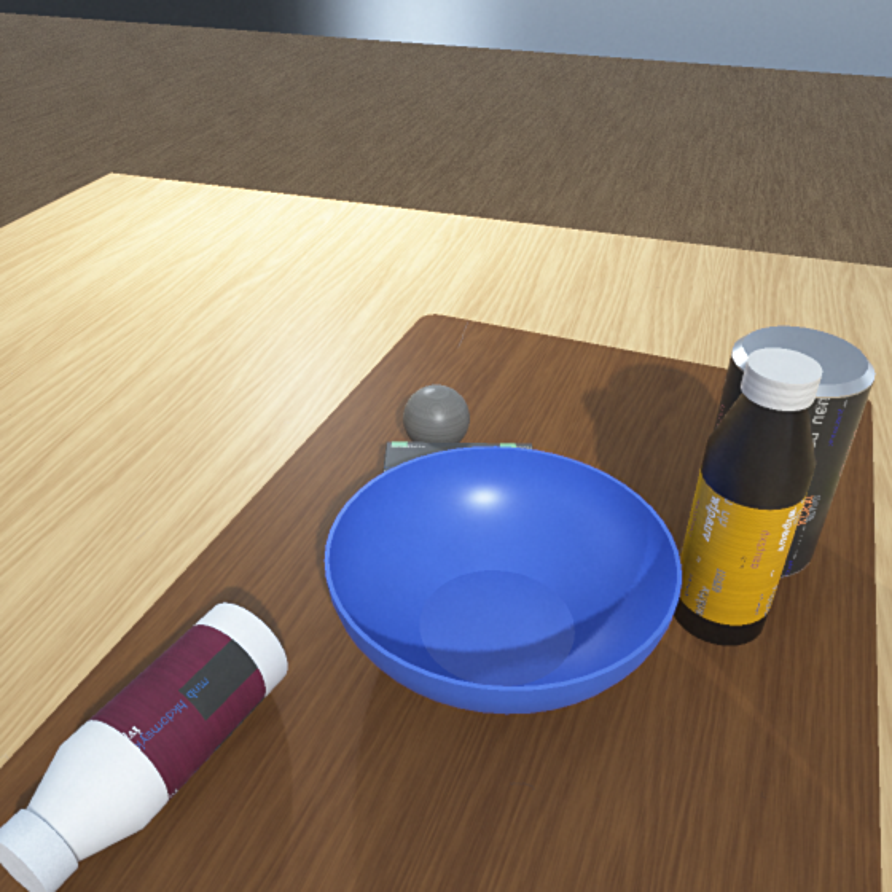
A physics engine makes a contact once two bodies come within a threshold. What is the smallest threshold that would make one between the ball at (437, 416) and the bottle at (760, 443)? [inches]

About 6.4 inches

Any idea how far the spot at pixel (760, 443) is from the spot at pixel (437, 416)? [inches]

About 8.5 inches

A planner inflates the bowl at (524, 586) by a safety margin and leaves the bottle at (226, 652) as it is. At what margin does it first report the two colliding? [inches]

About 1.1 inches

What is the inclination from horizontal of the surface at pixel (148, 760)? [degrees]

About 49 deg

